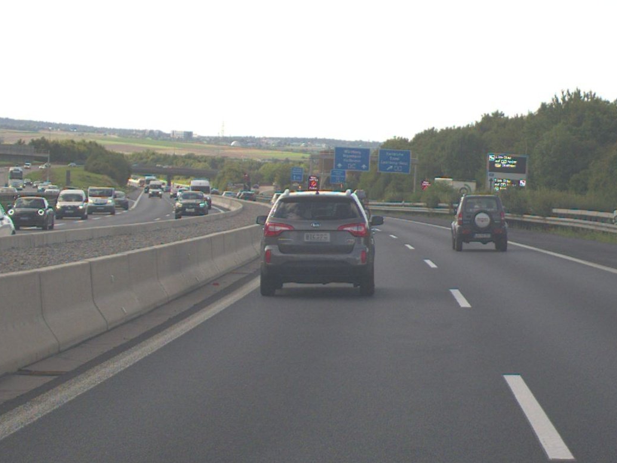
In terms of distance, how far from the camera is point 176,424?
14.0 metres

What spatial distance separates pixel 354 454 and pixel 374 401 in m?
3.12

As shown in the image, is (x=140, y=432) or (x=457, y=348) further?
(x=457, y=348)

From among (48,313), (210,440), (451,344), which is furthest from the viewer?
(451,344)

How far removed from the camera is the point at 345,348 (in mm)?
21360

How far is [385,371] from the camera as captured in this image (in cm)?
1845

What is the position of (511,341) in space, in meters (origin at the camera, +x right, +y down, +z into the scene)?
(2.24, 1.21, 22.52)

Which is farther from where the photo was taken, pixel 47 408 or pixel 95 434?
pixel 47 408

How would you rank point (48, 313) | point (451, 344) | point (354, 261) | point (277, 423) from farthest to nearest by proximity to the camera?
point (354, 261) > point (451, 344) > point (48, 313) > point (277, 423)

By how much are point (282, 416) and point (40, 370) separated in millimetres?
5034

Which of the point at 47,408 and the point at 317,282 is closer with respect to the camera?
the point at 47,408

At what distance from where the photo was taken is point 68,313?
2177 centimetres

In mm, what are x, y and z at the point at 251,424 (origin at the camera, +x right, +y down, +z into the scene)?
(-389, 1311, 14080)

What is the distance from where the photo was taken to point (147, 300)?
27.2 meters

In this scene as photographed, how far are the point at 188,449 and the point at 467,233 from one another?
48.8 metres

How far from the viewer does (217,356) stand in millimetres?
20143

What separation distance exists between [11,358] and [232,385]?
2154mm

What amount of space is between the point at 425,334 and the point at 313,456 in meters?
11.4

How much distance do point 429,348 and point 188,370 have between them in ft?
12.5

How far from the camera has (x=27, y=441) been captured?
13047 mm

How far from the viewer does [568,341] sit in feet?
73.0

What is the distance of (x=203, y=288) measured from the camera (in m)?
34.0

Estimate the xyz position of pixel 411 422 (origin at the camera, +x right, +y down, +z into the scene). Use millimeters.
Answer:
(714, 1327, 14289)
